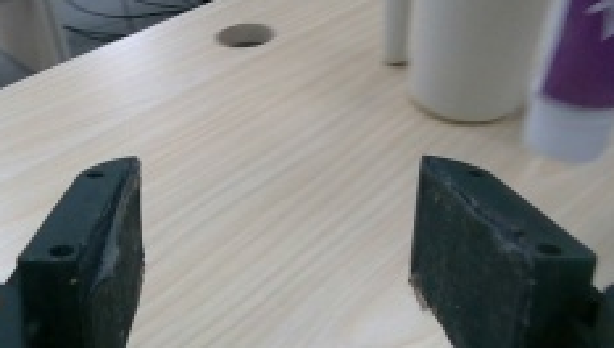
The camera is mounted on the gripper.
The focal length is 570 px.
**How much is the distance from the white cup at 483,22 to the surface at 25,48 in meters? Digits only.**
1.748

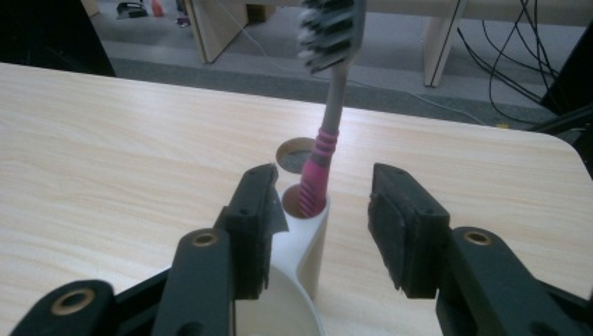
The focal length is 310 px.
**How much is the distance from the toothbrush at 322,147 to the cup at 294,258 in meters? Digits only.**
0.043

